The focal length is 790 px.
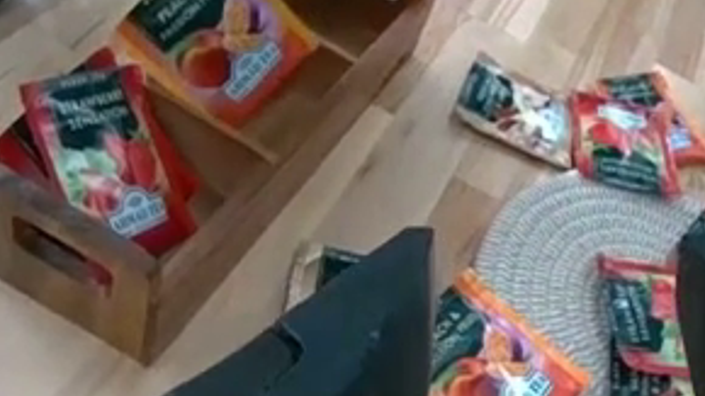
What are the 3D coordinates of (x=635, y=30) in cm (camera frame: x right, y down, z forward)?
(21.0, -12.5, 55.5)

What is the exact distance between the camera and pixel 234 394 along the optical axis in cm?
6.6

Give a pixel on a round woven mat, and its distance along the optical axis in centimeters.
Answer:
(555, 227), 41.3 centimeters

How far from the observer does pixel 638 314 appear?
0.375m

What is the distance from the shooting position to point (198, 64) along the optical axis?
36.3 cm

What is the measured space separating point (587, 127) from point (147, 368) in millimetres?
278

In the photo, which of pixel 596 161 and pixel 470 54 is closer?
pixel 596 161

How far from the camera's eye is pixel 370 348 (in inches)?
2.85

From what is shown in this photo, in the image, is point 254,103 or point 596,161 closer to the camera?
point 254,103

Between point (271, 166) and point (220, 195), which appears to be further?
point (220, 195)

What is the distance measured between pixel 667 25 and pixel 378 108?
27.2cm

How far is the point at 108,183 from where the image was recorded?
1.050 ft

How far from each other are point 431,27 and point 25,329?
287 millimetres

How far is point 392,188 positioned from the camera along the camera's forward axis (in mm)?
412

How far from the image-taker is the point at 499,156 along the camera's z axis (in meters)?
0.443

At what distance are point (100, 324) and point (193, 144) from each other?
8.4 cm

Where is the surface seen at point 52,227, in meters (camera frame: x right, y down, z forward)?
(-0.099, 0.009, 0.290)

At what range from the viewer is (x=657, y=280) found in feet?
1.290
